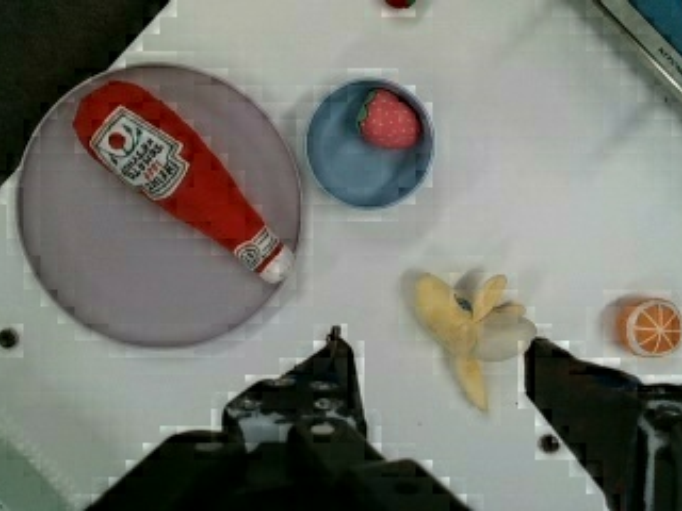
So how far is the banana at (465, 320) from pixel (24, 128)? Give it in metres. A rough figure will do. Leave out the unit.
1.06

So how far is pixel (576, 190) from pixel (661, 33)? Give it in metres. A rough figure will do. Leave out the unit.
0.15

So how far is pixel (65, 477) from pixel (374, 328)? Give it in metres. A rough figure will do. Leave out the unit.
0.32

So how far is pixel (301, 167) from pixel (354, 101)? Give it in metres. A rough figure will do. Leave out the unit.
0.08

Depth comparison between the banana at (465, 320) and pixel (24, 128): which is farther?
pixel (24, 128)

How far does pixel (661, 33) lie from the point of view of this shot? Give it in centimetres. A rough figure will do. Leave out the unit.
60

